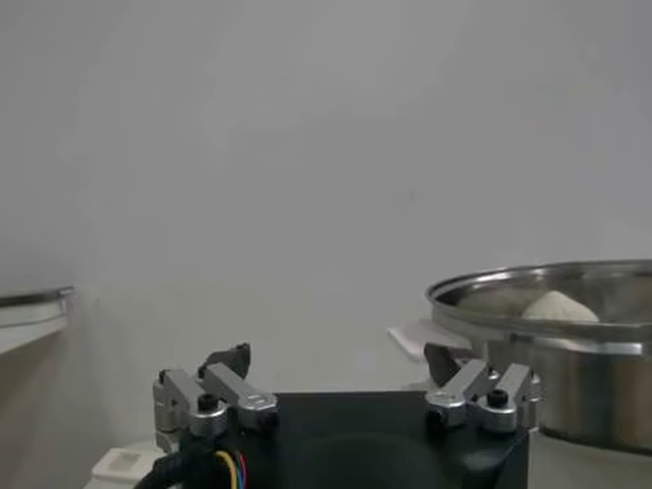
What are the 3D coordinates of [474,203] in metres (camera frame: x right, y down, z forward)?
(0.223, -0.061, 0.662)

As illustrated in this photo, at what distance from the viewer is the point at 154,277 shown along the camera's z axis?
25.34 inches

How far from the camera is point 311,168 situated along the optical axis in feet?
2.119

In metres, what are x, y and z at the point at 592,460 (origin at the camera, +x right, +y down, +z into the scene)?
(0.155, 0.125, 0.254)

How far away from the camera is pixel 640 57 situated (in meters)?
0.662

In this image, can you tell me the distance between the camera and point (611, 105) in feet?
2.179

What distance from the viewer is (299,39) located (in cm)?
63.5

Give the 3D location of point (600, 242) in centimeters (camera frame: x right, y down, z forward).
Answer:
(42.3, -0.3, 67.7)

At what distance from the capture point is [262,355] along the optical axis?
25.97 inches

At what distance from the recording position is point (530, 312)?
18.06 inches

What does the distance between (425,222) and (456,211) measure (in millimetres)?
49

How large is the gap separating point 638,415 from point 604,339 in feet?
0.142

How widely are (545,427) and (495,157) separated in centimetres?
47.7

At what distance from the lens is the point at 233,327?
0.655 metres

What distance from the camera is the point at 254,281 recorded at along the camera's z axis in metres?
0.652

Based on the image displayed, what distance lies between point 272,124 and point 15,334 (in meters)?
0.438

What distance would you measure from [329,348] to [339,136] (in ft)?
1.045

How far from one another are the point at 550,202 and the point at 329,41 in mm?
409
